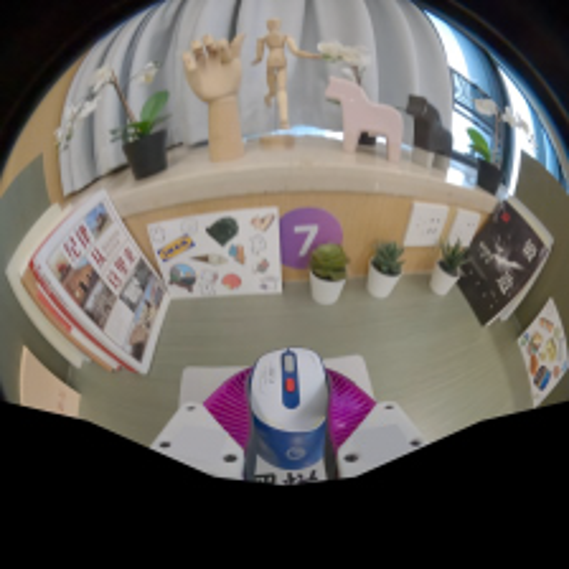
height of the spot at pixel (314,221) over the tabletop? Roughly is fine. 12 centimeters
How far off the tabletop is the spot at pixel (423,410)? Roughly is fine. 0 centimeters
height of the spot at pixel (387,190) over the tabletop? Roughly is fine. 18 centimeters
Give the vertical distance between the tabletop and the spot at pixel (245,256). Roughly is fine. 7 centimeters
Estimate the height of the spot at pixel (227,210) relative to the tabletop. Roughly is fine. 15 centimeters
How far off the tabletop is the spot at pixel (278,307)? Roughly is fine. 0 centimeters
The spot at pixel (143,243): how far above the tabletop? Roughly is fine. 12 centimeters
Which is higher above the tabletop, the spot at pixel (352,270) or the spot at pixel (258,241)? the spot at pixel (258,241)
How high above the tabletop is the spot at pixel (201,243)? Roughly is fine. 10 centimeters
